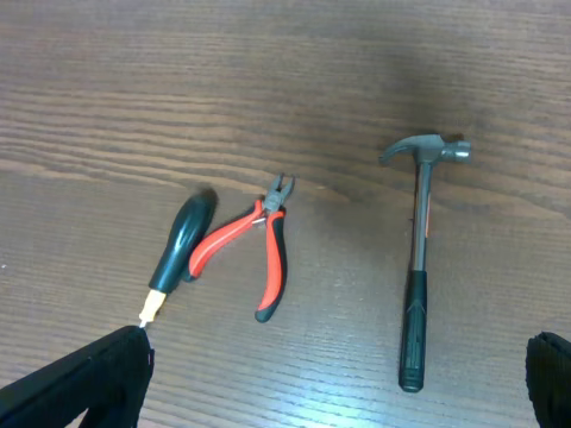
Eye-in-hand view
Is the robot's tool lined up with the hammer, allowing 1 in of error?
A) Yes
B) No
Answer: B
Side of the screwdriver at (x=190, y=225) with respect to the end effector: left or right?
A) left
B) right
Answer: A
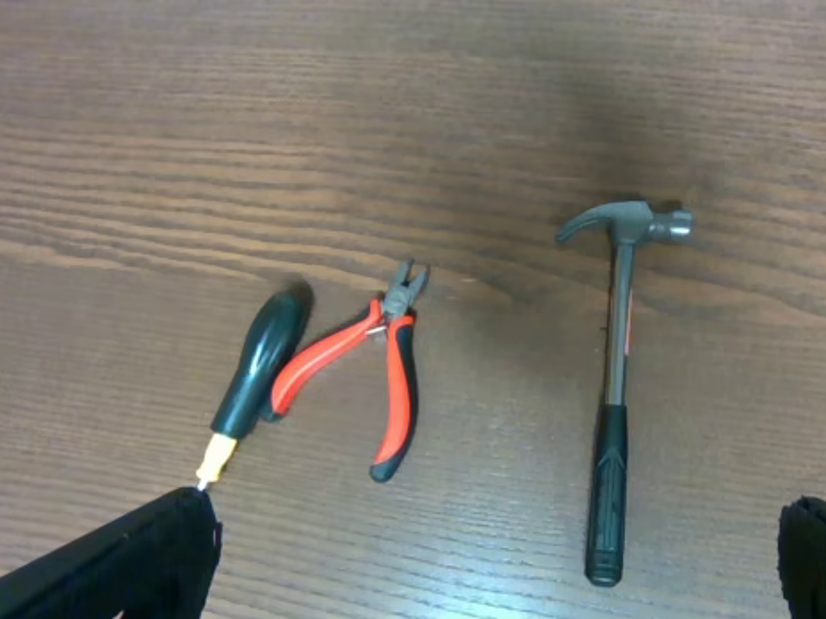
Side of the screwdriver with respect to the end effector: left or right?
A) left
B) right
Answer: A
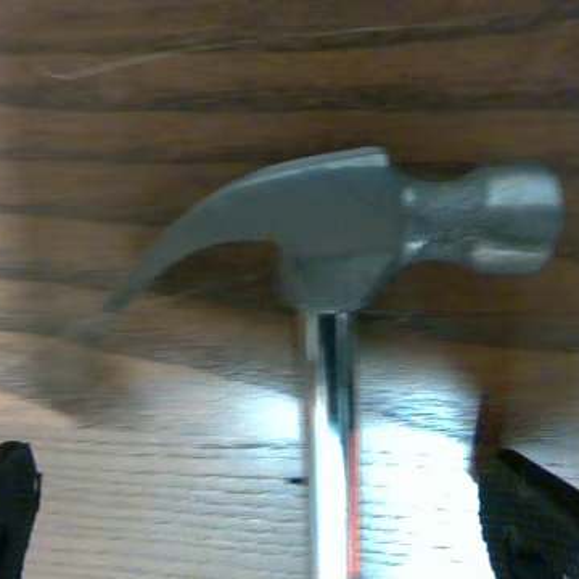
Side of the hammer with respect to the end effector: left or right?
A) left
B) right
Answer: B
